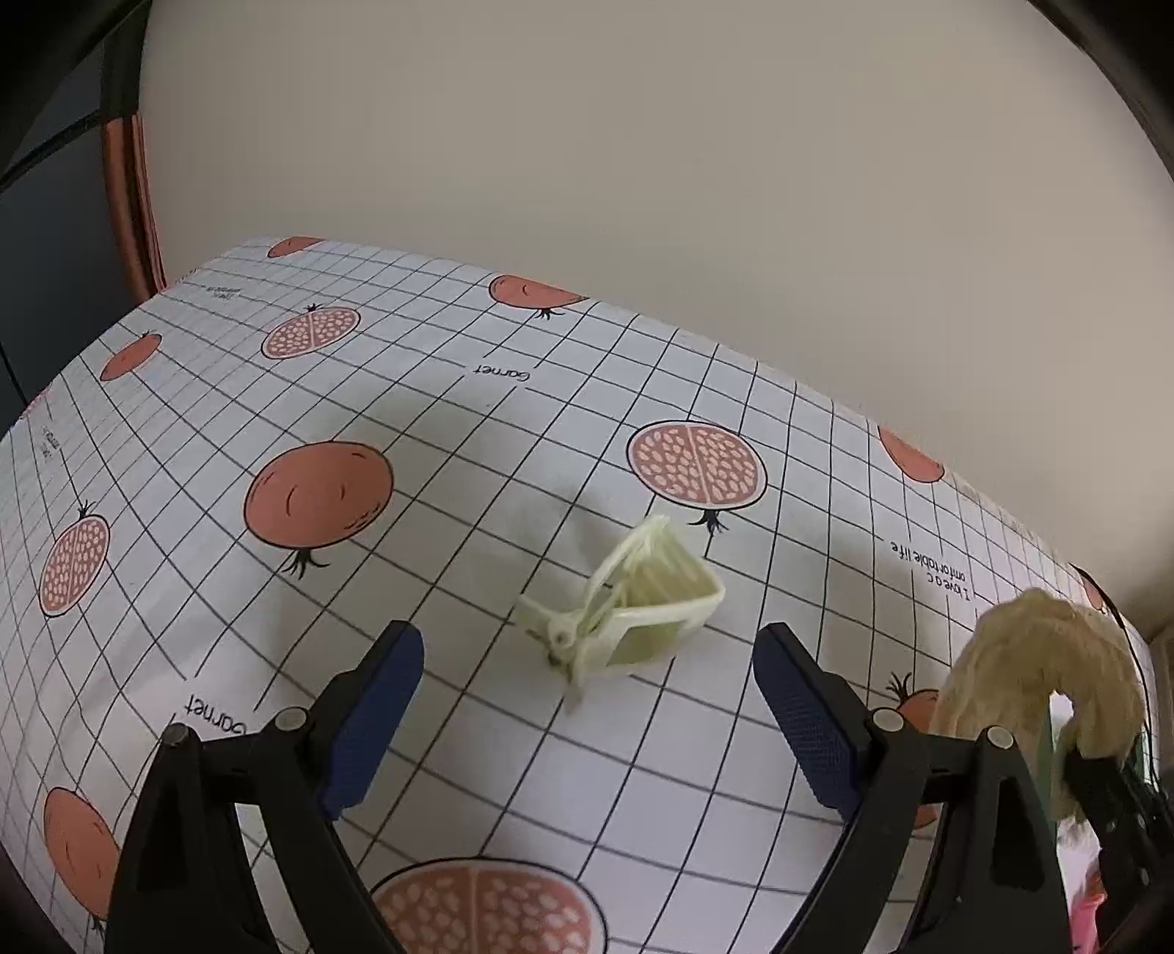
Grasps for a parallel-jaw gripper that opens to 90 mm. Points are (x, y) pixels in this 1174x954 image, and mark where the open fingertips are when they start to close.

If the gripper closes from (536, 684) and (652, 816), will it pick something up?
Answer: No

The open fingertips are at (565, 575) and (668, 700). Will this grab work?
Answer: Yes

